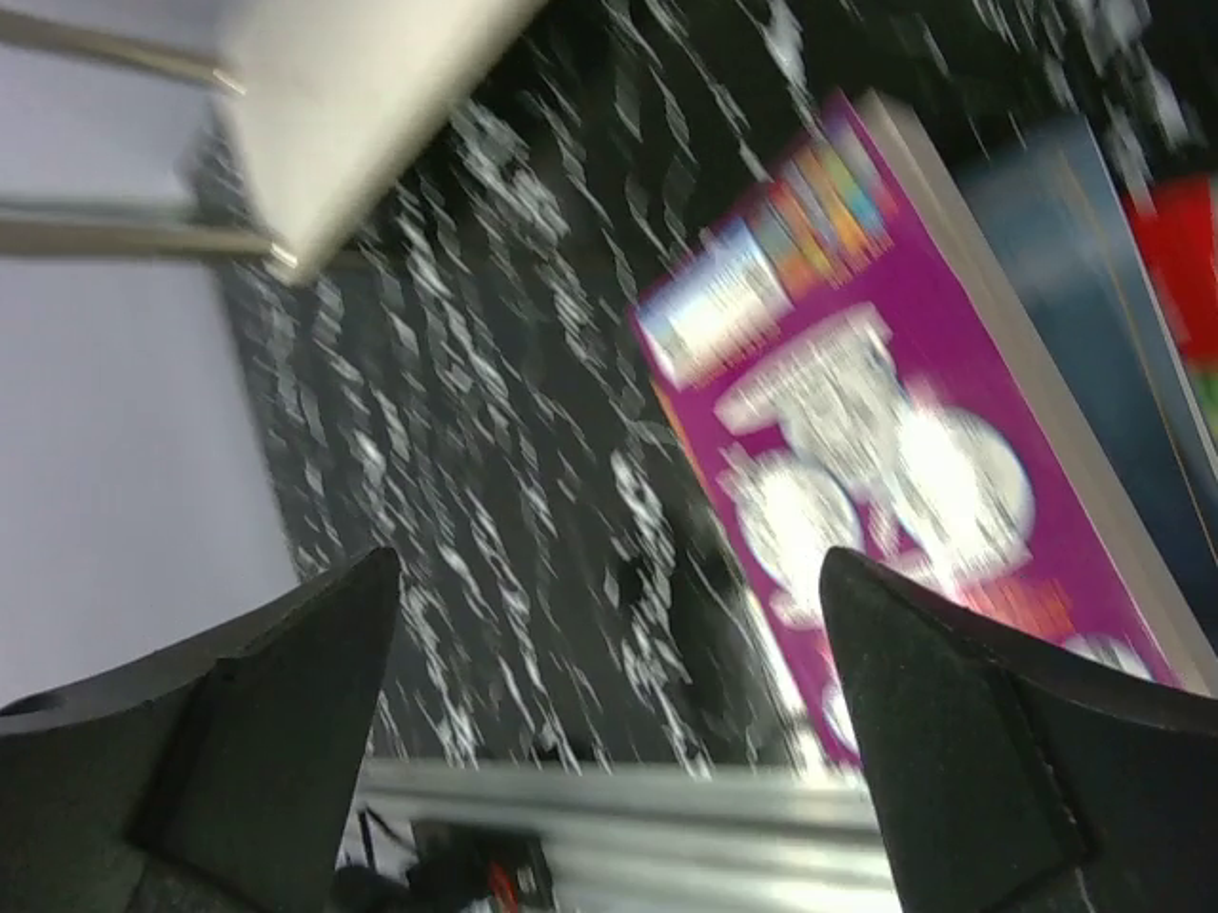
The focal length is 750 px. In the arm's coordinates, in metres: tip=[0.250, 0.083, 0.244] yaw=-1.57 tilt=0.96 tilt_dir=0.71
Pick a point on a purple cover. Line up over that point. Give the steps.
Purple cover: pixel (847, 409)
Going straight down, the gripper lands at: (888, 462)
Gap right in the picture ~ -0.015 m
Gap up in the picture ~ 0.016 m
Picture right, in the arm's axes = (cos(yaw), sin(yaw)) = (cos(-1.57), sin(-1.57)) = (0.001, -1.000)
Picture up, in the arm's axes = (-sin(yaw), cos(yaw)) = (1.000, 0.001)
Move = gap right * picture right + gap up * picture up = -0.015 * (0.001, -1.000) + 0.016 * (1.000, 0.001) = (0.016, 0.015) m
Target = tip + move = (0.250, 0.083) + (0.016, 0.015) = (0.266, 0.098) m
Distance to move = sqrt(0.016**2 + 0.015**2) = 0.022 m
Lined up before the move (within 0.02 m)? 0.022 >= 0.02, so no
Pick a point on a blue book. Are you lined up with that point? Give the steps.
Blue book: pixel (1047, 208)
Going straight down, the gripper lands at: (888, 462)
Gap right in the picture ~ 0.034 m
Gap up in the picture ~ 0.079 m
Picture right, in the arm's axes = (cos(yaw), sin(yaw)) = (cos(-1.57), sin(-1.57)) = (0.001, -1.000)
Picture up, in the arm's axes = (-sin(yaw), cos(yaw)) = (1.000, 0.001)
Move = gap right * picture right + gap up * picture up = 0.034 * (0.001, -1.000) + 0.079 * (1.000, 0.001) = (0.079, -0.034) m
Target = tip + move = (0.250, 0.083) + (0.079, -0.034) = (0.329, 0.049) m
Distance to move = sqrt(0.079**2 + (-0.034)**2) = 0.086 m
Lined up (within 0.02 m)? 0.086 >= 0.02, so no
